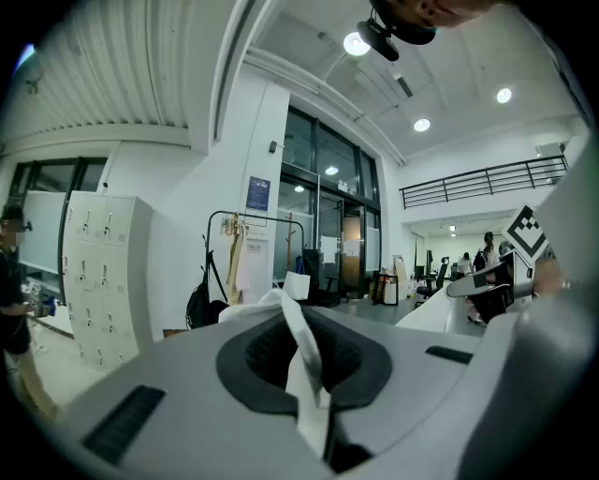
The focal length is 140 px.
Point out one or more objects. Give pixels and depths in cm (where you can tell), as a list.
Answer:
- clothes rack (207,246): 119.9 cm
- lockers (104,282)

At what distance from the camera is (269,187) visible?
6.417 ft

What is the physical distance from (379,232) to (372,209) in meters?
0.81

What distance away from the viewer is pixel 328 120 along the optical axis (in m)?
3.10

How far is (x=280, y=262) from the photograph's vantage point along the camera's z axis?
238.7 cm

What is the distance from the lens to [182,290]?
1.32 metres

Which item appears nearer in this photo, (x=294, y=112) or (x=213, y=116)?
(x=213, y=116)

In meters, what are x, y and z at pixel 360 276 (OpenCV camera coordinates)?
(1.698, 1.036, 3.559)

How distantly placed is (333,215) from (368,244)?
1553 millimetres

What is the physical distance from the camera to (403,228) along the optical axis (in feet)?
15.64

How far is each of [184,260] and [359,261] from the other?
3.72 metres

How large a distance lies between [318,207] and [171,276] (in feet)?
8.49

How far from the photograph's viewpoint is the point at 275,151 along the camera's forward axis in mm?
2049

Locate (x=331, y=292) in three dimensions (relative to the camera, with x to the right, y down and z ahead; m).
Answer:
(0.575, 0.933, 2.262)

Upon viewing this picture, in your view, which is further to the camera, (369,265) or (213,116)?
(369,265)

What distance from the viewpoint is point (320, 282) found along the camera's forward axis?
2837 mm

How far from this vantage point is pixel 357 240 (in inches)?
140.29

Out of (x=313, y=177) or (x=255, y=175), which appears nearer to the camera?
(x=255, y=175)
